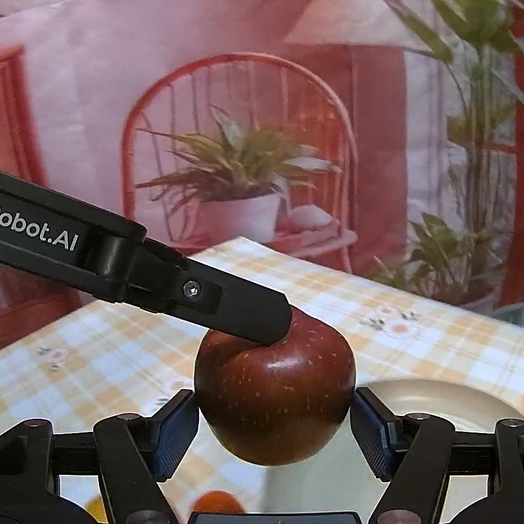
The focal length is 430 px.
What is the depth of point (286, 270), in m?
0.597
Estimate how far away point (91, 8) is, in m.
0.522
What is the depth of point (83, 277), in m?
0.092
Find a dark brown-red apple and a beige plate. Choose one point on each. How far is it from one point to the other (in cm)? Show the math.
Dark brown-red apple: pixel (273, 403), depth ≈ 11.8 cm
Beige plate: pixel (333, 480), depth ≈ 27.2 cm
Gap across the image ≈ 10.5 cm
Depth gap = 27.2 − 11.8 = 15.4 cm
Distance = √(gap across the image² + depth gap²) = √(10.5² + 15.4²) = 18.6 cm
